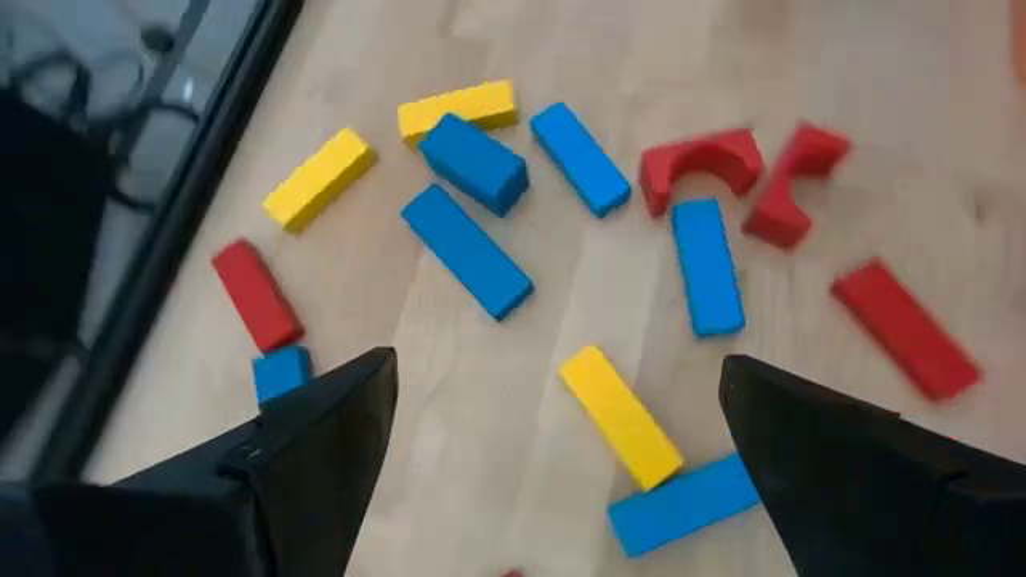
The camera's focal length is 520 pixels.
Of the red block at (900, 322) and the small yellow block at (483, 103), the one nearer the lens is the red block.
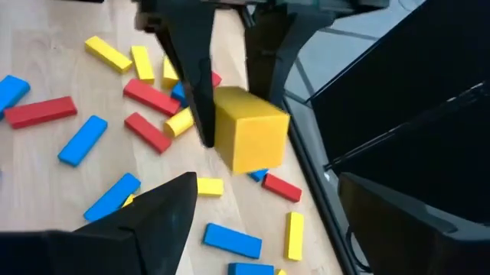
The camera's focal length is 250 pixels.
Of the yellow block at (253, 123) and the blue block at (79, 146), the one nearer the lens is the yellow block.
